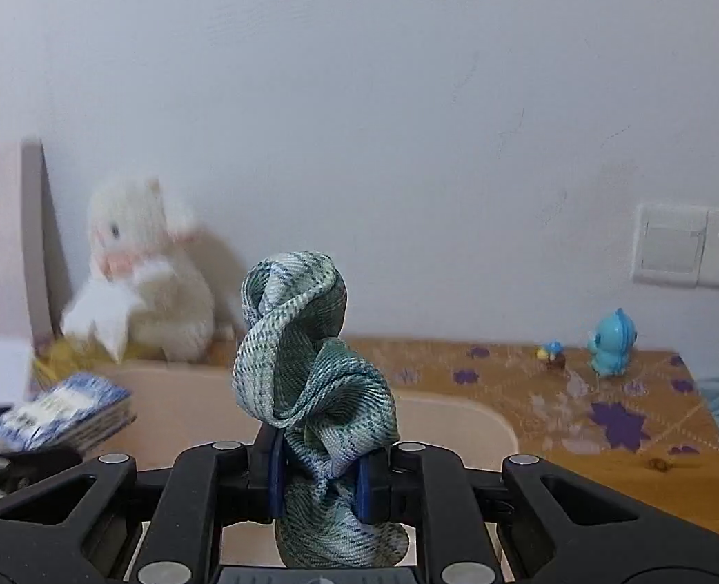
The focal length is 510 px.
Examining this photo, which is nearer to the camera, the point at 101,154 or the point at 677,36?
the point at 677,36

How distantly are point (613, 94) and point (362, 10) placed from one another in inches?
11.29

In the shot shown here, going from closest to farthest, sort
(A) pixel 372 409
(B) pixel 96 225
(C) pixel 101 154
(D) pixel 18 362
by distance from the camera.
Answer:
(A) pixel 372 409 < (D) pixel 18 362 < (B) pixel 96 225 < (C) pixel 101 154

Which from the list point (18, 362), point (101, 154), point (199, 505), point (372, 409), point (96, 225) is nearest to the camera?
point (199, 505)

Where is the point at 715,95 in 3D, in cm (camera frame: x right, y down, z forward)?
(40.4, -22.2, 44.7)

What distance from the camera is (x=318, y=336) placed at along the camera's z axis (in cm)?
11.5

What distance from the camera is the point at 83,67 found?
1.947 ft

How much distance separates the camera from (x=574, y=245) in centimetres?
55.1

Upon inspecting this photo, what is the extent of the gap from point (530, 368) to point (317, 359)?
0.486 metres

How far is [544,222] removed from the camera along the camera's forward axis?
551mm

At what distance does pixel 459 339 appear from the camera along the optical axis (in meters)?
0.623

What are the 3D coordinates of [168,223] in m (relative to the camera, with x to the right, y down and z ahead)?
(-0.216, -0.080, 0.554)

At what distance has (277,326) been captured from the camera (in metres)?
0.107

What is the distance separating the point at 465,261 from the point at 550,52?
0.258 metres

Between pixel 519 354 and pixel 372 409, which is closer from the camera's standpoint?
pixel 372 409

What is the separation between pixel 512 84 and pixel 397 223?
0.206 meters

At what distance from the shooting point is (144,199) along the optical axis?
0.545 meters

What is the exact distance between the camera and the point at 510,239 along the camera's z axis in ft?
1.855

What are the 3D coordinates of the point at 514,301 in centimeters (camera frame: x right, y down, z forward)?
(18.3, 1.0, 59.0)

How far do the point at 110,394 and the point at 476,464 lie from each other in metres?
0.211

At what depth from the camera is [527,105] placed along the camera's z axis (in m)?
0.509

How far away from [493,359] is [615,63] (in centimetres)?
36.1
